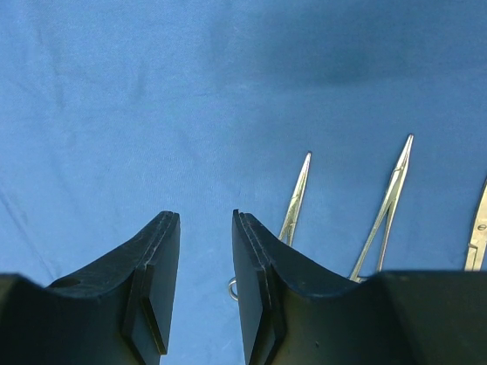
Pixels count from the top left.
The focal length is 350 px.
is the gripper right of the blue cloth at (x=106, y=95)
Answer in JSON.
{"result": true}
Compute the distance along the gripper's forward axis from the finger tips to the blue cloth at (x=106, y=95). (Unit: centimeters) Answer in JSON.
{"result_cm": 9.4}
